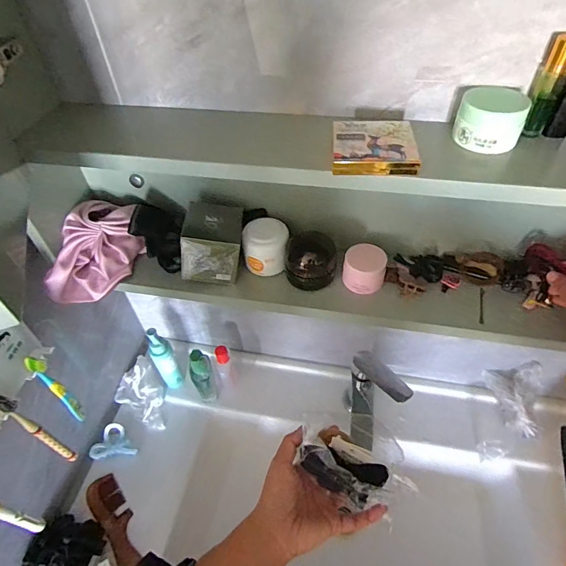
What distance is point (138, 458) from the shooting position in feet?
2.282

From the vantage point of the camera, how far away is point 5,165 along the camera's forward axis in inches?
16.60

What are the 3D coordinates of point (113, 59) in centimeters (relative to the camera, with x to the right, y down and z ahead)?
(-18.1, -23.8, 42.5)

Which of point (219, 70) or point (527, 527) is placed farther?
point (527, 527)

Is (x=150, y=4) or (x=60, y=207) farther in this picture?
(x=60, y=207)

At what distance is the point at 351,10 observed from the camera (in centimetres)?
35.7

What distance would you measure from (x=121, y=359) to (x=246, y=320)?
0.862 ft

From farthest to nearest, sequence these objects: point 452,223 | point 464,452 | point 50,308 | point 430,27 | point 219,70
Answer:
point 464,452 > point 50,308 > point 452,223 > point 219,70 > point 430,27

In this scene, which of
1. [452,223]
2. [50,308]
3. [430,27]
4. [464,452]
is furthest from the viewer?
[464,452]

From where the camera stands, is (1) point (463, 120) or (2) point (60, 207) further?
(2) point (60, 207)

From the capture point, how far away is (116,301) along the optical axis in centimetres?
72.9

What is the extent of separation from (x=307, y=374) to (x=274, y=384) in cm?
6.8

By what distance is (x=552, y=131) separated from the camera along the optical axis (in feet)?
1.246

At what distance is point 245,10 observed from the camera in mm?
375

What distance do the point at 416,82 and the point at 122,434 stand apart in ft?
2.266

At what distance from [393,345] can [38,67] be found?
25.18 inches

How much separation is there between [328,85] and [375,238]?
19.6cm

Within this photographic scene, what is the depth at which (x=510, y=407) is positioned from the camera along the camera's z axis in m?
0.659

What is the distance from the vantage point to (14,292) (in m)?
0.520

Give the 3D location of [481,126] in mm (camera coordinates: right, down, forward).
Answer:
(179, -141, 359)

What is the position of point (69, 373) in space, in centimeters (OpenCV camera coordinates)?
(-34.4, 14.6, 64.2)

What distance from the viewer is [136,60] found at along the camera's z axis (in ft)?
1.391

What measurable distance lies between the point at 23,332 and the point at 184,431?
1.256ft
